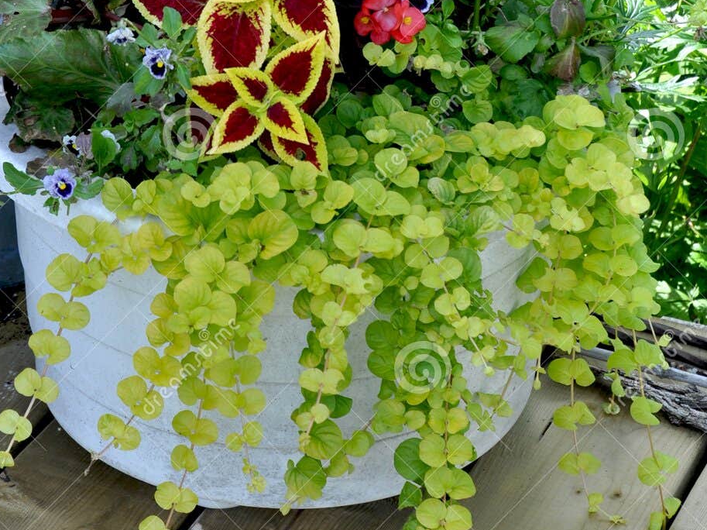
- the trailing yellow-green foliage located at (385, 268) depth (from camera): 1.30 m.
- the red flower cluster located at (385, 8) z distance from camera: 1.33 m.
